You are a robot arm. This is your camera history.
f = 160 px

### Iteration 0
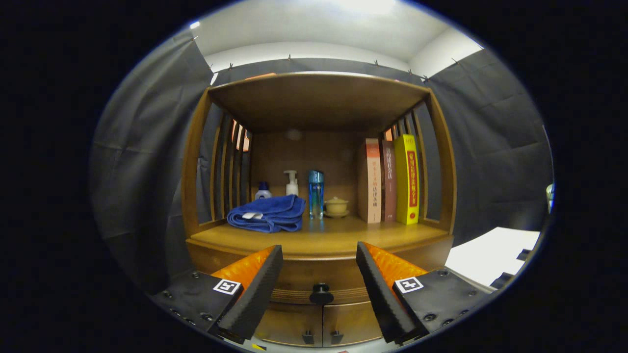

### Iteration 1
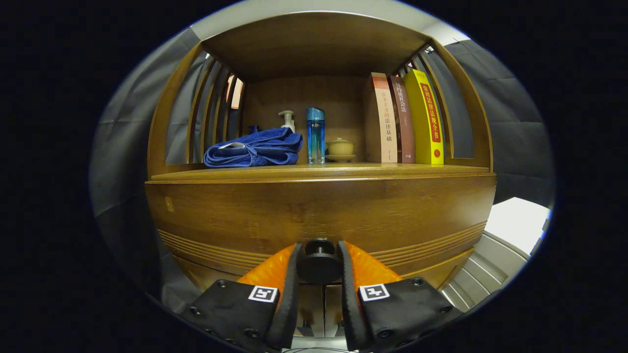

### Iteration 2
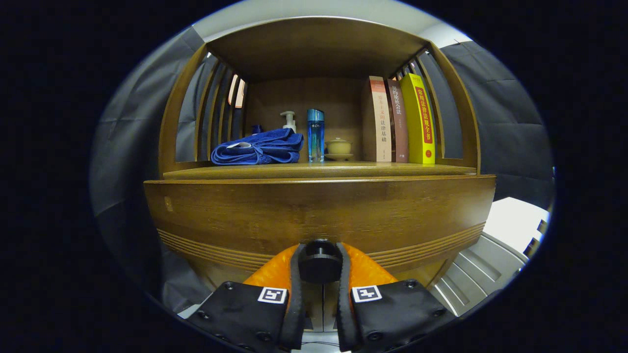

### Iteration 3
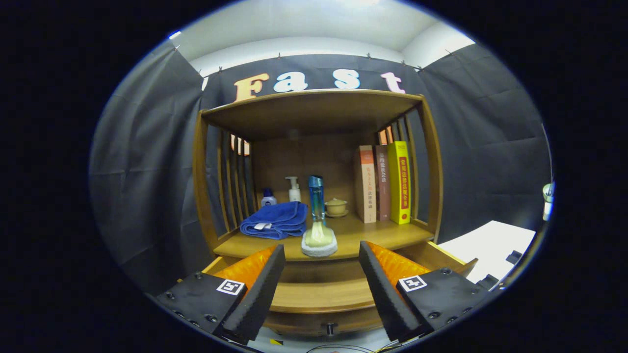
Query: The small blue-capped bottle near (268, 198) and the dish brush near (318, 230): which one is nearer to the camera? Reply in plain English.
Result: Looks like the dish brush.
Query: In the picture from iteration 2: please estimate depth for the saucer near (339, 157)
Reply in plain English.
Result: Depth: 452 millimetres.
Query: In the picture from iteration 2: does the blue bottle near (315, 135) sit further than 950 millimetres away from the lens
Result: no
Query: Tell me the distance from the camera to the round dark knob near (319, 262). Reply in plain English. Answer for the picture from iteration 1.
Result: It's roughly 109 millimetres from the lens.
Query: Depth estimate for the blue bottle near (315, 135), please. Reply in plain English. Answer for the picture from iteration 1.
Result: The blue bottle near (315, 135) sits about 435 millimetres away.
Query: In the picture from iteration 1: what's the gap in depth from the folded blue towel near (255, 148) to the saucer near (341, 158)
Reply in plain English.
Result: About 180 millimetres.
